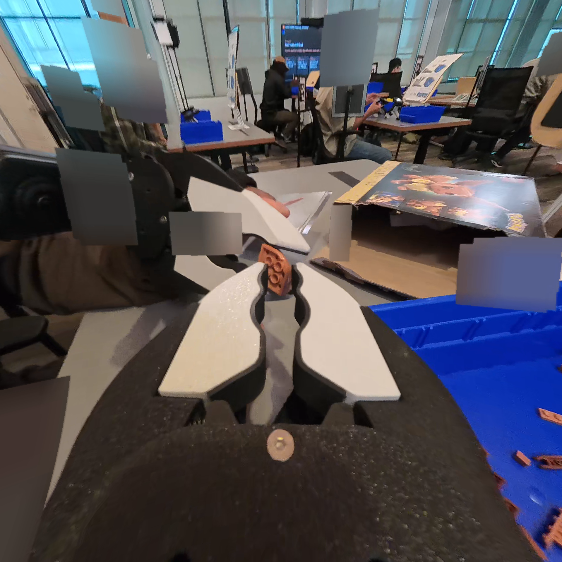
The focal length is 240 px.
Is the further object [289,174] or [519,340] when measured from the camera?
[289,174]

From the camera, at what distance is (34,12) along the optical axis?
140.00 inches

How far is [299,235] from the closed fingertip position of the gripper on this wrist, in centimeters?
2.4

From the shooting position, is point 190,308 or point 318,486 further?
point 190,308

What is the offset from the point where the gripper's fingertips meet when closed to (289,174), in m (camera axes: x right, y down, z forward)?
(0.026, -0.330, 0.602)

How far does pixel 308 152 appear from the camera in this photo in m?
4.146

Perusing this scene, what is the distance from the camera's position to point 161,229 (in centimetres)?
17.2

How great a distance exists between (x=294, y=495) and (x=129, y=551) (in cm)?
2.7

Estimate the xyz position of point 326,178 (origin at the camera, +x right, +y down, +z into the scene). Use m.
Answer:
(0.135, -0.304, 0.700)

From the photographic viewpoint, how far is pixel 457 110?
3645 millimetres

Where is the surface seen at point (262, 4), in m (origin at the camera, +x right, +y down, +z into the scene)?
(-0.380, -5.841, 4.977)

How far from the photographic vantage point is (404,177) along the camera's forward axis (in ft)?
1.491

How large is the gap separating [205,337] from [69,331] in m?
1.577

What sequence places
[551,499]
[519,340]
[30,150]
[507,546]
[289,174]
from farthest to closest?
[289,174] > [519,340] > [551,499] > [30,150] > [507,546]

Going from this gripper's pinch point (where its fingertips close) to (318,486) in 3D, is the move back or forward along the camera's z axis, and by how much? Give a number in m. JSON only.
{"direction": "back", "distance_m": 0.100}

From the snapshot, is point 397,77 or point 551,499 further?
point 397,77

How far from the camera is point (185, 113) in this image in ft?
6.396

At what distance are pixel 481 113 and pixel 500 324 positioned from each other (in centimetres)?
417.6

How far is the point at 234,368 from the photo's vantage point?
70 millimetres

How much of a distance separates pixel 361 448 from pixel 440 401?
0.029 metres

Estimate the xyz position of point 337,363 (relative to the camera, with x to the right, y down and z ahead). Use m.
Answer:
(0.017, 0.025, 0.072)

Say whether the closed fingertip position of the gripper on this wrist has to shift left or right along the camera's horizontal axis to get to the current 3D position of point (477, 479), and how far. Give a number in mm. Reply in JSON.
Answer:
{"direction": "right", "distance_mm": 42}

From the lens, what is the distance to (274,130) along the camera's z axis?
4.167m

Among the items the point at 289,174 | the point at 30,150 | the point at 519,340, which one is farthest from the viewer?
the point at 289,174

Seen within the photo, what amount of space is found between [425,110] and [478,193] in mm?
2304

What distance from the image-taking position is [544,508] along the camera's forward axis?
160 millimetres

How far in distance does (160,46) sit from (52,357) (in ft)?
17.998
